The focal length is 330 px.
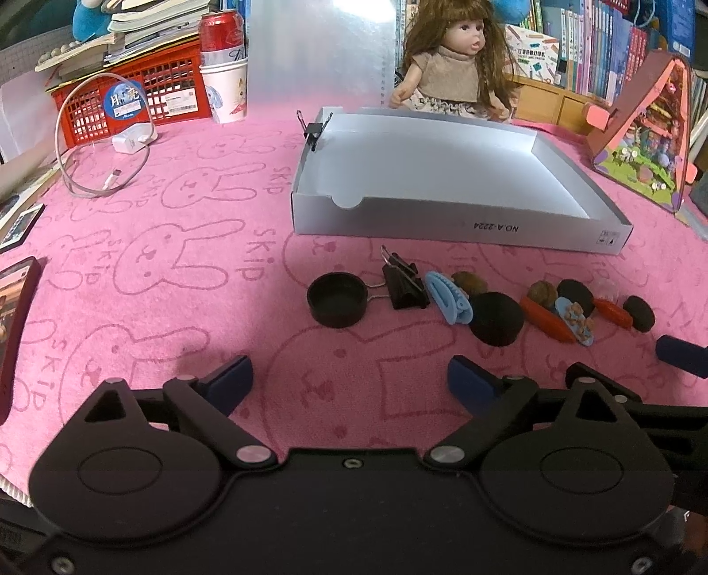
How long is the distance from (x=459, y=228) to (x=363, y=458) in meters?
0.20

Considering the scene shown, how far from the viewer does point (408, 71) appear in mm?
421

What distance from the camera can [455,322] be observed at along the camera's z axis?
0.19 metres

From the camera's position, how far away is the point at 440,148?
358mm

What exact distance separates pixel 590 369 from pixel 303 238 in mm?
204

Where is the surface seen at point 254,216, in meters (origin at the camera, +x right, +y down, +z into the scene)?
(-0.079, -0.050, 0.255)

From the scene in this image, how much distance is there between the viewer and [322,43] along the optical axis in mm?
395

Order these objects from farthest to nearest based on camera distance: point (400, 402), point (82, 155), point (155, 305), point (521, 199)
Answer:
point (82, 155) → point (521, 199) → point (155, 305) → point (400, 402)

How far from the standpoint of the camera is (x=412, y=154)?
0.34 meters

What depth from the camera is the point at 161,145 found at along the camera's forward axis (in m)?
0.39

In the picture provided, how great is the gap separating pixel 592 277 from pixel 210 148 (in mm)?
433

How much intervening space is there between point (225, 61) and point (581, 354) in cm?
52.6

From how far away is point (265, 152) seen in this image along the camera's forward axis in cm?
34.7

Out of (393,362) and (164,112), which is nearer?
(393,362)

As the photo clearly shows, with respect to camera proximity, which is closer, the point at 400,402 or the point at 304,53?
the point at 400,402

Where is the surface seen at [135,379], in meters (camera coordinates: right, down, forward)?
(-0.121, 0.056, 0.149)

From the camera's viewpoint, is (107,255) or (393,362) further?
(107,255)

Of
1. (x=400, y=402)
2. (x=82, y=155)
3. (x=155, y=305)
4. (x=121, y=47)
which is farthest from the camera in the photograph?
(x=82, y=155)

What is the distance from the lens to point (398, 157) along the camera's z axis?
0.33 m

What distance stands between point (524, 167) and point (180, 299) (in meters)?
0.39

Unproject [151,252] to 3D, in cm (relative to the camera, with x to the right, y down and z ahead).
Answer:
(-15.6, -2.0, 22.2)

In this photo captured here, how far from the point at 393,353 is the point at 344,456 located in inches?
4.45

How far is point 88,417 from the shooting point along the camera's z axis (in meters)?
0.06
